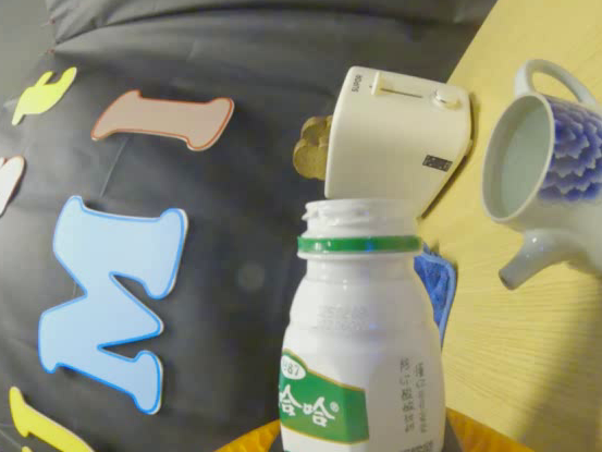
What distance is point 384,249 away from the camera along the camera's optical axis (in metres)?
0.093

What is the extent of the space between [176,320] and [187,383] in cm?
12.3

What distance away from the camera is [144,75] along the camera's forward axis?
0.729 meters

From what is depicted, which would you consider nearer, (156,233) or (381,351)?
(381,351)

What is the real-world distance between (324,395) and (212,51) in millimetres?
874

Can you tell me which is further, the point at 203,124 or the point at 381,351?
the point at 203,124

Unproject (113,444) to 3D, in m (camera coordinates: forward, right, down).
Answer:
(0.468, -0.387, 0.447)

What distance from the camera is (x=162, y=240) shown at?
1.919 feet

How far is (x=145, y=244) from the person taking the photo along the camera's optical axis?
0.584 m

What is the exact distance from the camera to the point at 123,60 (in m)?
0.760

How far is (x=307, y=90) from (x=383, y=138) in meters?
0.375

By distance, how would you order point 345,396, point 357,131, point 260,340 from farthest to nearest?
1. point 260,340
2. point 357,131
3. point 345,396

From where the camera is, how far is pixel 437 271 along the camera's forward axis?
0.380 meters

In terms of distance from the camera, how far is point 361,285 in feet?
0.302

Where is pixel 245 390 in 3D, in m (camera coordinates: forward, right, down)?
(0.501, -0.099, 0.297)

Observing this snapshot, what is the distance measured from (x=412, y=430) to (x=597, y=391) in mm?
137

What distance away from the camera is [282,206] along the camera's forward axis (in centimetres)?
59.6

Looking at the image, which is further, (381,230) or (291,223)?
(291,223)

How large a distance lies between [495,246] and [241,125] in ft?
1.743

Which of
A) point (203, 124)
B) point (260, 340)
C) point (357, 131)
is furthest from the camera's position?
point (203, 124)

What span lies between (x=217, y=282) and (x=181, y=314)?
88 mm

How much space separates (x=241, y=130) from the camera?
2.144 feet

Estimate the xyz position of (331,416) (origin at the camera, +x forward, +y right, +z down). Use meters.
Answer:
(0.083, 0.007, 0.060)
